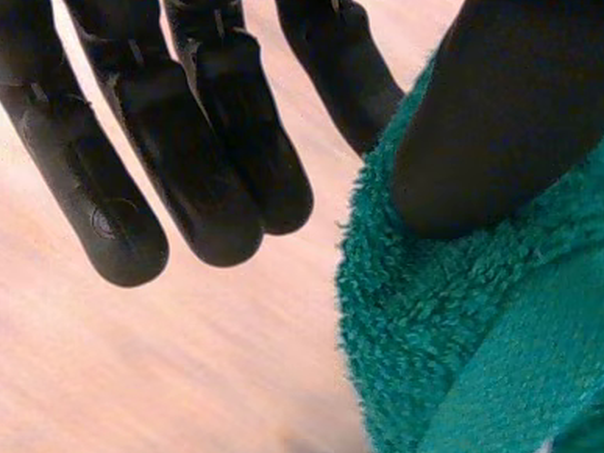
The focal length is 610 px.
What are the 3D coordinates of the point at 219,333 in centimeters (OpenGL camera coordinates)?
(-7.3, -9.5, -53.5)

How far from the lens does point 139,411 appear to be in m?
0.518

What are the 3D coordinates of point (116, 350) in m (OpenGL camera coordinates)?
(-0.161, -0.107, -0.520)

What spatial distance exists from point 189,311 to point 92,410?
11.8 centimetres

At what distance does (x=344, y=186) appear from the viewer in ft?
1.856

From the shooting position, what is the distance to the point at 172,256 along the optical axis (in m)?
0.535

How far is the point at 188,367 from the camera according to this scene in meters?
0.528

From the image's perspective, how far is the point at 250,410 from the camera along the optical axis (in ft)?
1.750

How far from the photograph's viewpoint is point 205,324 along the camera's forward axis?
1.752 ft

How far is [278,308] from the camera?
546 mm

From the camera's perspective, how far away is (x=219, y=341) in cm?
53.5

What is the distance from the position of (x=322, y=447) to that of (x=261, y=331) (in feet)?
0.389

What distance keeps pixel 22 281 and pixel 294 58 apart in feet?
1.017

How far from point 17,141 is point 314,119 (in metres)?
0.259

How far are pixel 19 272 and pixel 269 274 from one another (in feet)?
0.702

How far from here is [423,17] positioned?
23.33 inches

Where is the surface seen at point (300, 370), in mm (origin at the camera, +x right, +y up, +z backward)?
(-2, -130, -544)
